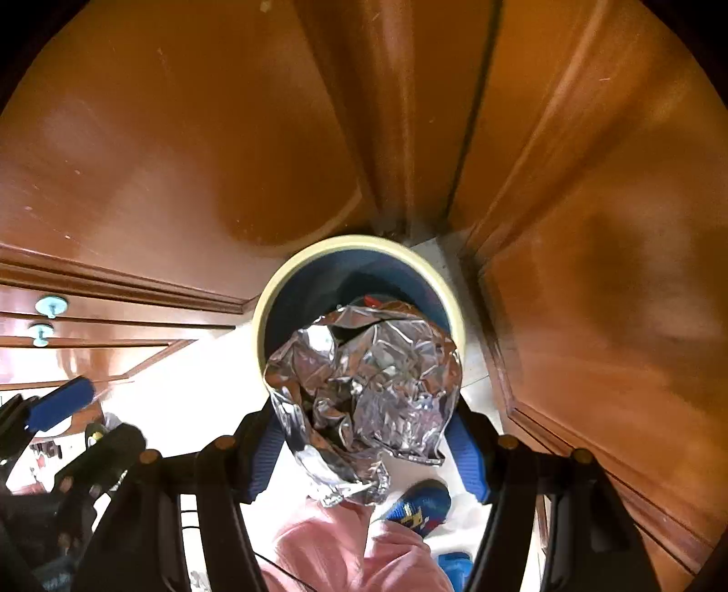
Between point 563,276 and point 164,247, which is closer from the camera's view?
point 563,276

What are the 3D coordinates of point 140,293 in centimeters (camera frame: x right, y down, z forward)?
(-22.8, -1.8, 21.4)

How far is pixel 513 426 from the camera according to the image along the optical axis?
1.101ft

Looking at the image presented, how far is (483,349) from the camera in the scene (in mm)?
418

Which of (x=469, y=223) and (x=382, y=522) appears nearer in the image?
(x=469, y=223)

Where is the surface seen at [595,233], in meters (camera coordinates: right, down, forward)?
(0.116, -0.039, 0.101)

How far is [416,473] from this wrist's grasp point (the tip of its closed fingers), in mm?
448

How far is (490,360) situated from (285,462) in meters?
0.462

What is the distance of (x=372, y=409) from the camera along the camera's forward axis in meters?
0.085

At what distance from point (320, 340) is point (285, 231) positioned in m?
0.190

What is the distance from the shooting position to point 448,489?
45.0 cm

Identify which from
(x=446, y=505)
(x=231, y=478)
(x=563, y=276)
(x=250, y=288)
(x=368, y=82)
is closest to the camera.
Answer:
(x=231, y=478)

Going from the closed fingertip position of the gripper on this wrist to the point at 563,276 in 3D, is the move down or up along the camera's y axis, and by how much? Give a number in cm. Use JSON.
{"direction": "up", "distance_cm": 5.9}

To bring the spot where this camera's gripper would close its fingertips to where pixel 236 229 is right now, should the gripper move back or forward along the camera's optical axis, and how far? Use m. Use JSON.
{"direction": "forward", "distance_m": 0.081}

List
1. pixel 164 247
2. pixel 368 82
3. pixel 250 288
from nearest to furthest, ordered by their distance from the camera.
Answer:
pixel 368 82, pixel 164 247, pixel 250 288

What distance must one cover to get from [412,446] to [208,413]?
625mm

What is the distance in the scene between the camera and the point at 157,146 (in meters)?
0.092

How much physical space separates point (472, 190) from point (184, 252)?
0.271m

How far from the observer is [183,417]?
0.551m

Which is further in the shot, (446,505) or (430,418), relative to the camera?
(446,505)

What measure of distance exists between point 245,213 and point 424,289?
0.633 feet

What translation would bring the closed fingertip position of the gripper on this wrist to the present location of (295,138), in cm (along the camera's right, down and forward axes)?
(-4.3, -13.9, 1.0)

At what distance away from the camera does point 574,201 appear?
0.352 ft

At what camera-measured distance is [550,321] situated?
0.600 feet

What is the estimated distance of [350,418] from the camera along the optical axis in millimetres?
85

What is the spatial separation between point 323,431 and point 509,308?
24.6cm

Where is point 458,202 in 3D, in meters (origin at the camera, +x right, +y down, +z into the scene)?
(0.106, -0.122, 0.287)
